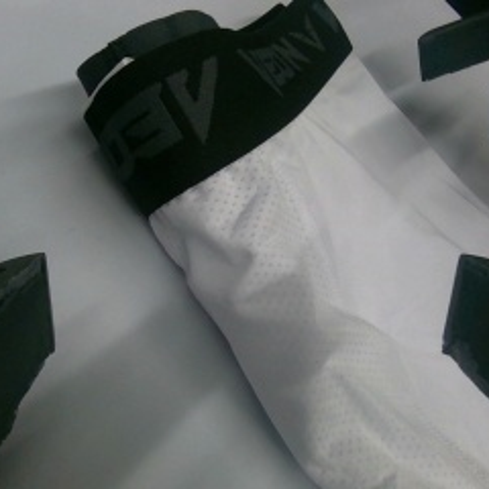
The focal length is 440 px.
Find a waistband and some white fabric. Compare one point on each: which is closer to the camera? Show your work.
Waistband: pixel (204, 96), depth: about 11.9 cm
White fabric: pixel (316, 257), depth: about 13.9 cm
Depths: 11.9 < 13.9
Closer to the camera: waistband
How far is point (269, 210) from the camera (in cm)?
12.4
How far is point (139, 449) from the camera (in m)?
0.108
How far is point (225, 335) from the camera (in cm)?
12.7
